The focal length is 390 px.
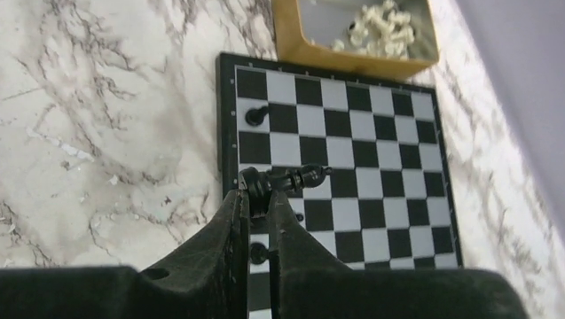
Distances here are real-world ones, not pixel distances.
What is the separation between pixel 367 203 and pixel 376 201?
12mm

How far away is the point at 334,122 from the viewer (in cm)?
40.5

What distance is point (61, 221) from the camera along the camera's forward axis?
0.948ft

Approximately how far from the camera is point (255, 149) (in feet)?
1.167

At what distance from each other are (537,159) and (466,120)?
141 millimetres

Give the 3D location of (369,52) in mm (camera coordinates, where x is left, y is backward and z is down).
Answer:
(-103, -457, -127)

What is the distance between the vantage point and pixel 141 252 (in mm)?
310

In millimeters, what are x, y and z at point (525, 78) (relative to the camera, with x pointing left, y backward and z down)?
(-344, -545, -115)

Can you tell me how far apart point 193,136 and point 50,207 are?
12.8cm

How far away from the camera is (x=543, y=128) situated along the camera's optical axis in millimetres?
549

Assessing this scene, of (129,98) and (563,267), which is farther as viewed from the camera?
(563,267)

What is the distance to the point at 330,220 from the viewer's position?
37.6 cm

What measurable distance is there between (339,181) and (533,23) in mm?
368

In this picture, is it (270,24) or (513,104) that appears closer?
(270,24)

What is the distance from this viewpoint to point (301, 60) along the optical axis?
39.8 centimetres

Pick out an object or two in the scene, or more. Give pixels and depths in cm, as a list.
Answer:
- board (358, 166): 40.6 cm
- gold tin (352, 19): 46.8 cm

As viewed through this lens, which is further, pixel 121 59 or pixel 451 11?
pixel 451 11

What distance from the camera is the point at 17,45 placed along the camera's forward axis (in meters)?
0.300
